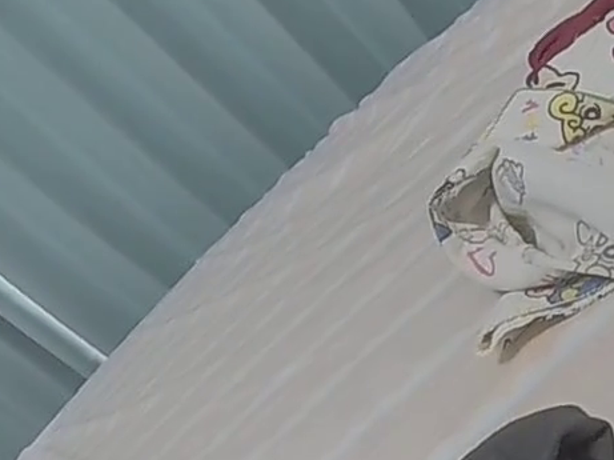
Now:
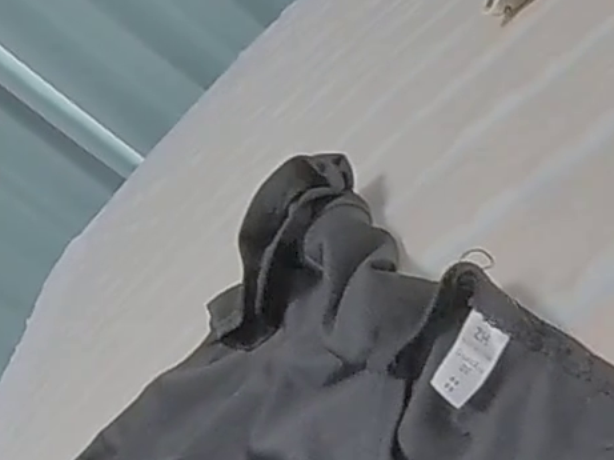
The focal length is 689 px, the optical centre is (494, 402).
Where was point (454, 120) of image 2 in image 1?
out of view
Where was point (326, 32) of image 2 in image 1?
[288, 274]
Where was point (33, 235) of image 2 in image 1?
out of view
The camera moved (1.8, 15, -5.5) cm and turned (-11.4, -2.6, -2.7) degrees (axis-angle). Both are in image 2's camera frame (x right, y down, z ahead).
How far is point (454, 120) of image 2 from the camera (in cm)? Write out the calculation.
Same point in image 1: out of view, so can't triangulate
Depth ≈ 37.7 cm
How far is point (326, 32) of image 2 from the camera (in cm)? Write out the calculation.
Same point in image 1: (288, 274)
Lens distortion: too large to triangulate
Depth ≈ 75.7 cm
